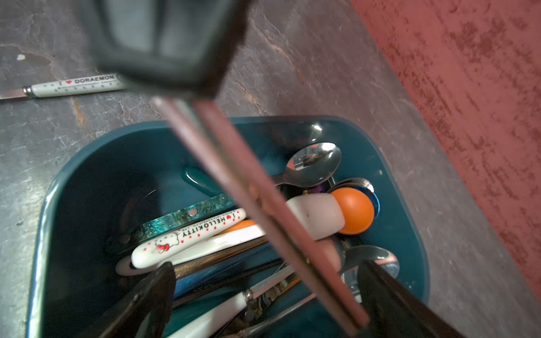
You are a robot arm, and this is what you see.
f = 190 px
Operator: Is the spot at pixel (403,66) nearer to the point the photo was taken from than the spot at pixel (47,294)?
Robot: no
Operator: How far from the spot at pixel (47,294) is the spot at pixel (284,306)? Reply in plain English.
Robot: Best guess: 137 mm.
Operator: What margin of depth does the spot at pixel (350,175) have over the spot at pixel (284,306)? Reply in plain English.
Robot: The spot at pixel (350,175) is farther by 56 mm.
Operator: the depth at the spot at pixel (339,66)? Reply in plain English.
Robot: I'd say 338 mm.
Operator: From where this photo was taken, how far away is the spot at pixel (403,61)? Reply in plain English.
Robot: The camera is 405 mm from the spot at pixel (403,61).
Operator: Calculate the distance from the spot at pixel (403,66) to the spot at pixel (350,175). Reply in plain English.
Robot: I'd say 351 mm.
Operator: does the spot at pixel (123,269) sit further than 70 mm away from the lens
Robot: yes
